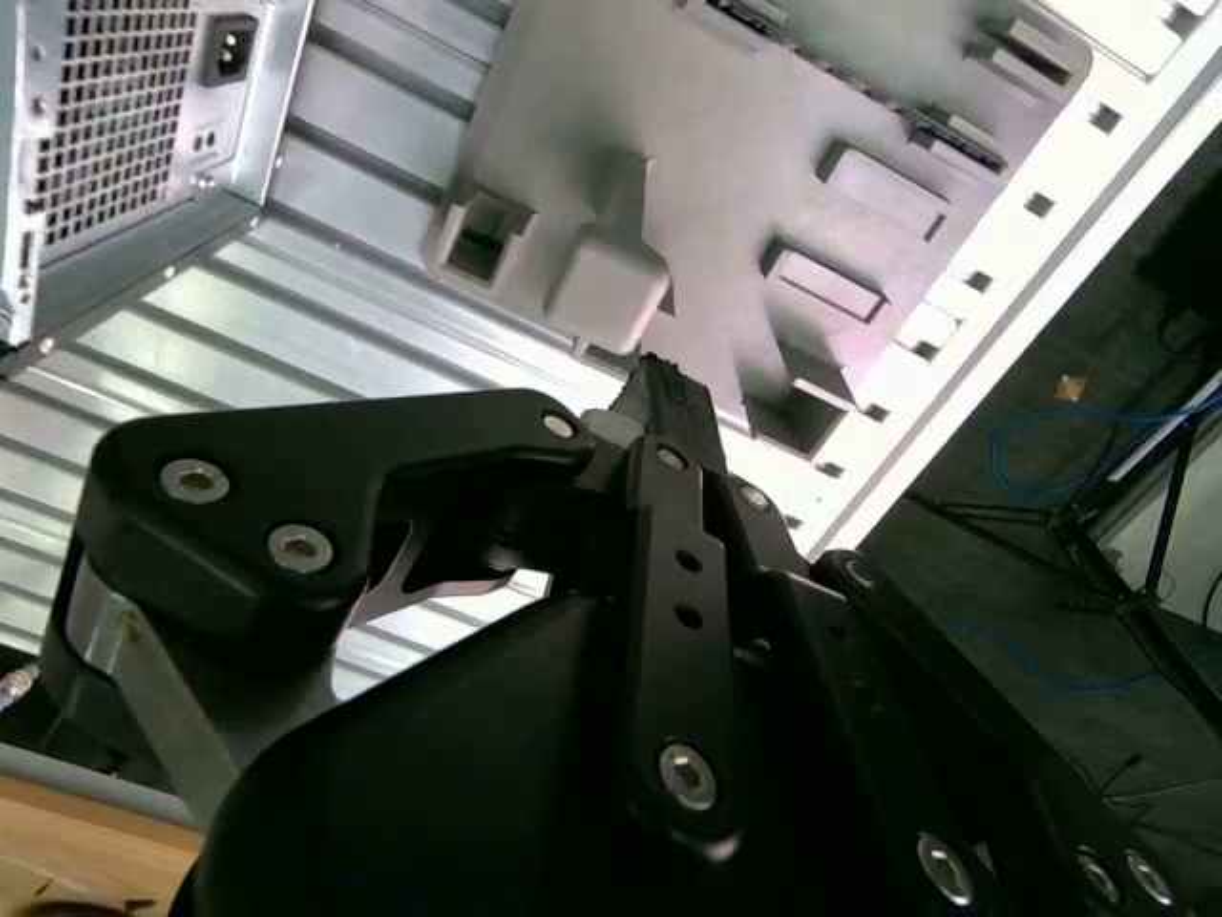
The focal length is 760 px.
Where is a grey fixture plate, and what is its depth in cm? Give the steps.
Pixel: (739, 123)
Opposite edges: (505, 37), (958, 244)
Apparent size = √((958 - 505)² + (244 - 37)²) = 498 px
True size ≈ 21.4 cm
Distance from the camera = focal length × true size / apparent size = 760 × 21.4 / 498 = 32.7 cm
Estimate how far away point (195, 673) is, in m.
0.072
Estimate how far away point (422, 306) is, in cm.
37.0
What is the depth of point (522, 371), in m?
0.386
